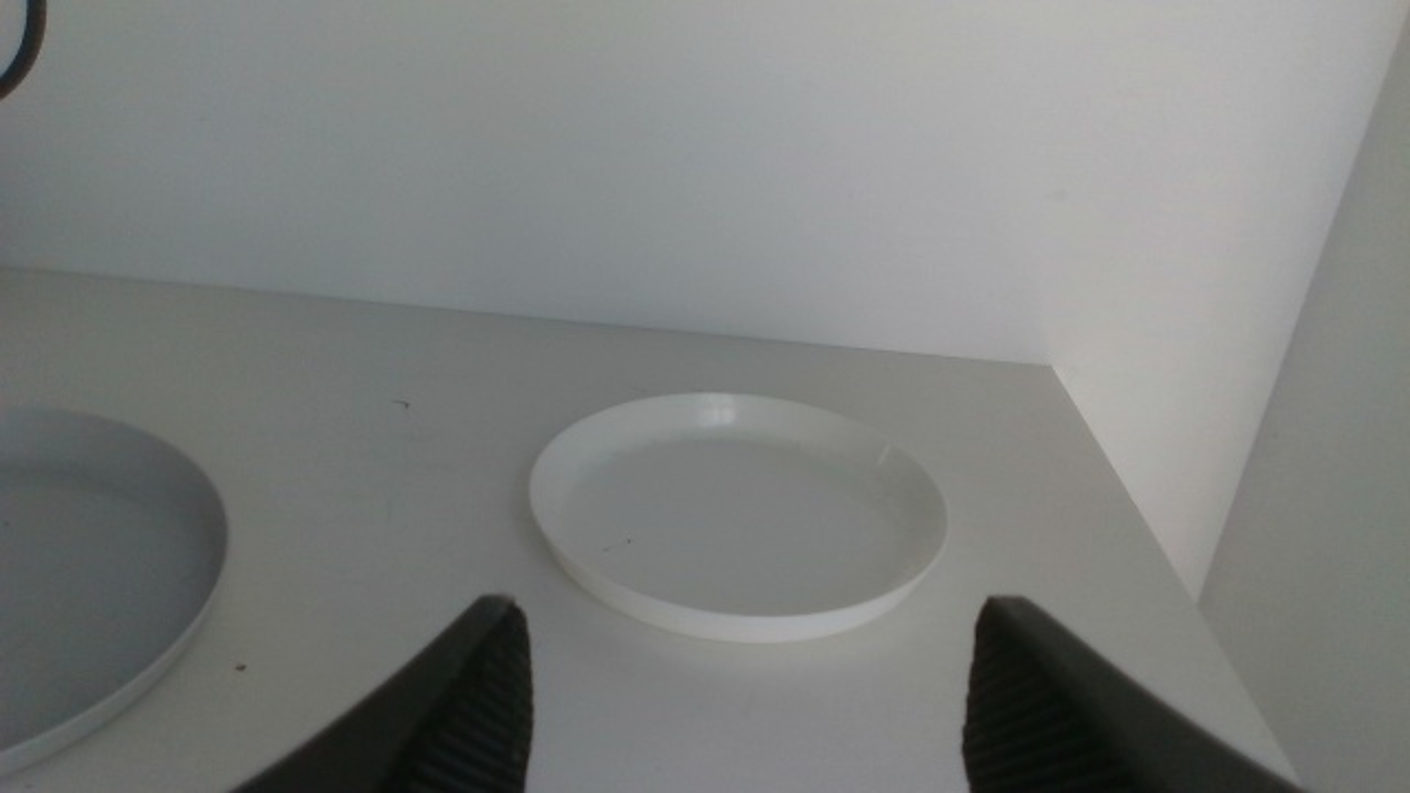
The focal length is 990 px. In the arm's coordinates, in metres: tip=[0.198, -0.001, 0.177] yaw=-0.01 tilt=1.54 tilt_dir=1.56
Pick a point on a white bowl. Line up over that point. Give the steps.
White bowl: pixel (739, 512)
Going straight down, the gripper lands: below the image
Error right in the image ≈ 0.015 m
Error up in the image ≈ 0.309 m
Image right, in the arm's axes = (cos(yaw), sin(yaw)) = (cos(-0.01), sin(-0.01)) = (1.000, -0.010)
Image up, in the arm's axes = (-sin(yaw), cos(yaw)) = (0.010, 1.000)
Move = error right * image right + error up * image up = 0.015 * (1.000, -0.010) + 0.309 * (0.010, 1.000) = (0.018, 0.309) m
Target = tip + move = (0.198, -0.001) + (0.018, 0.309) = (0.216, 0.308) m
Length of the move = sqrt(0.018^2 + 0.309^2) = 0.310 m
Already lined up (within 0.02 m)? 0.310 >= 0.02, so no
